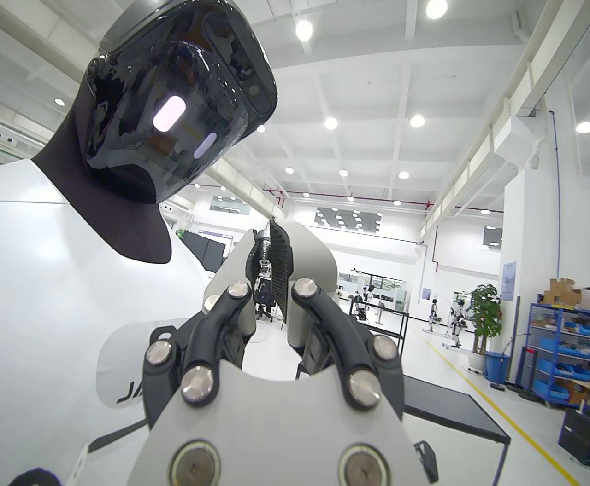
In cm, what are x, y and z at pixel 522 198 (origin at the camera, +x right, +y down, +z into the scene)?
(414.9, -64.3, 353.5)

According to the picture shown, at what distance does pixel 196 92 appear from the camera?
21.9cm

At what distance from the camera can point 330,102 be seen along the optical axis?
4.963 m

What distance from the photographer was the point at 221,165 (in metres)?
6.798

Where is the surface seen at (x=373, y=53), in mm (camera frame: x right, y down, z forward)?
(1595, -3263, 3772)

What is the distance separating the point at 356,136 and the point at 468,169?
2721 mm

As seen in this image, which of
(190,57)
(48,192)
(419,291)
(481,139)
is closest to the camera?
(48,192)

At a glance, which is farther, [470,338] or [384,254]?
[384,254]

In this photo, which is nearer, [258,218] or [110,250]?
[110,250]

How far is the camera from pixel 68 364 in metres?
0.132

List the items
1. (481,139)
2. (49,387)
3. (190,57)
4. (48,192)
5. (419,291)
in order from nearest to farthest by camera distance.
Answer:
(49,387) < (48,192) < (190,57) < (481,139) < (419,291)

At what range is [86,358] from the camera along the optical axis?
0.461 ft

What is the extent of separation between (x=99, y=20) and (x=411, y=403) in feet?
23.210

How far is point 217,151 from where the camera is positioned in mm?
275

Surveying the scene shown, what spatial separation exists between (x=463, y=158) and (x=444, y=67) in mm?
2433

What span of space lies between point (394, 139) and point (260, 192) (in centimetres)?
420.5

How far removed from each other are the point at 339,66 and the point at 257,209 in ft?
14.757

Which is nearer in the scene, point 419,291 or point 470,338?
point 470,338

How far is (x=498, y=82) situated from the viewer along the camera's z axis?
11.535 ft

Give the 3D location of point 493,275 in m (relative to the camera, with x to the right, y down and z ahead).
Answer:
(5.909, 1.132, 5.889)

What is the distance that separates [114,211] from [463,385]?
4.392 metres

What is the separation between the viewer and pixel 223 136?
26.5cm

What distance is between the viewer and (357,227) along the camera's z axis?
7187 mm
